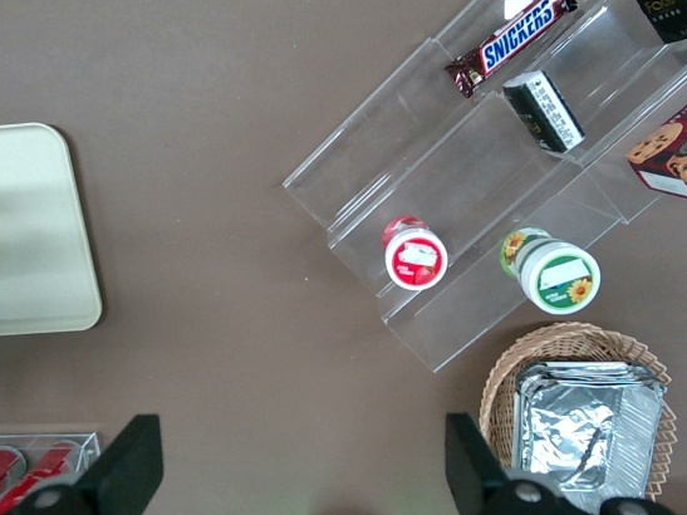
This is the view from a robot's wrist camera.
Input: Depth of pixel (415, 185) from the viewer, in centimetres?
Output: ~56.9 cm
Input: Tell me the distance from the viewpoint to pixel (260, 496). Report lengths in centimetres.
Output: ~70.0 cm
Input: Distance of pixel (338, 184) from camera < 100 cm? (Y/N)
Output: Y
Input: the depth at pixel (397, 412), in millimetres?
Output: ~660 mm
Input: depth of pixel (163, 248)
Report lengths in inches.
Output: ~23.6 in
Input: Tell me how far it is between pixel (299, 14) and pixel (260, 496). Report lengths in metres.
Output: ~0.619 m
